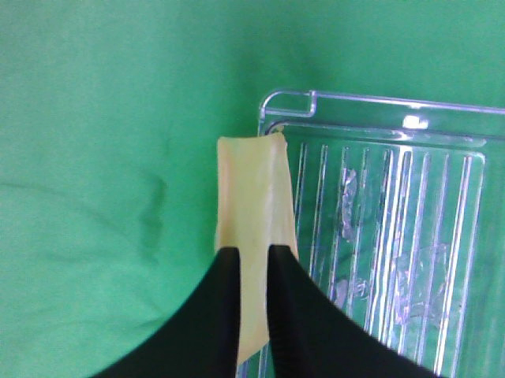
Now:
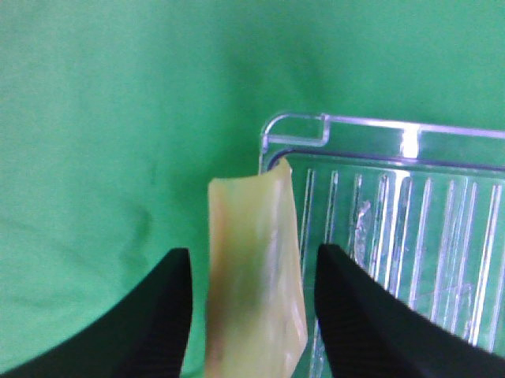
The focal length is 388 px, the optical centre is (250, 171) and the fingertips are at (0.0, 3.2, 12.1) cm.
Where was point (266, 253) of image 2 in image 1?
[264, 201]
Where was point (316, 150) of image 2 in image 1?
[306, 119]
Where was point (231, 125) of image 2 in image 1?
[234, 102]
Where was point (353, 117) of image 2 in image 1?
[338, 94]
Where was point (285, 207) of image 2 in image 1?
[279, 167]
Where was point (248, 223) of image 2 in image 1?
[250, 174]
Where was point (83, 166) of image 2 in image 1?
[107, 140]
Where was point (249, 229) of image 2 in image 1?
[250, 179]
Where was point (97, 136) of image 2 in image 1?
[119, 114]
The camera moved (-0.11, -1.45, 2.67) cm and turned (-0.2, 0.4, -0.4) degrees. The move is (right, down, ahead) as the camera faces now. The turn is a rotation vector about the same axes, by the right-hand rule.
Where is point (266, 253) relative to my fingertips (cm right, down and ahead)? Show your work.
In image 1: (264, 201)
Lens distortion: small
Without the rotation = (264, 201) rotated by (0.2, -0.4, 0.4) degrees = (261, 200)
Parallax in y = 200 - 253 = -53 px
Pixels from centre = 200 - 171 = 29 px
Depth = (focal length × move down - pixels from centre × move ahead) / parallax = (388 × (-1.45) - 29 × 2.67) / (-53) = (-562.6 - 77.43) / (-53) = -640.03 / (-53) = 12.1 cm
Right of the camera = (x - centre x) × depth / focal length = (266 - 250) × 12.1 / 388 = 0.5 cm
Down from the camera = (y - centre y) × depth / focal length = (253 - 171) × 12.1 / 388 = 2.6 cm
Offset = (right, down, depth) - fingertips = (0.5, 2.6, 12.1) - (0.0, 3.2, 12.1) = (0.5, -0.6, 0.0) cm
Between the fingers? yes
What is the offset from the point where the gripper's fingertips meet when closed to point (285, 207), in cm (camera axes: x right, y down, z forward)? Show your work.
In image 1: (279, 167)
Lens distortion: small
Without the rotation = (279, 167) rotated by (0.2, -0.4, 0.4) degrees = (276, 166)
Parallax in y = 166 - 207 = -41 px
Pixels from centre = 166 - 171 = -5 px
Depth = (focal length × move down - pixels from centre × move ahead) / parallax = (388 × (-1.45) - (-5) × 2.67) / (-41) = (-562.6 - (-13.35)) / (-41) = -549.25 / (-41) = 13.4 cm
Right of the camera = (x - centre x) × depth / focal length = (285 - 250) × 13.4 / 388 = 1.2 cm
Down from the camera = (y - centre y) × depth / focal length = (207 - 171) × 13.4 / 388 = 1.2 cm
Offset = (right, down, depth) - fingertips = (1.2, 1.2, 13.4) - (0.0, 3.2, 12.1) = (1.2, -2.0, 1.3) cm
Between the fingers? no
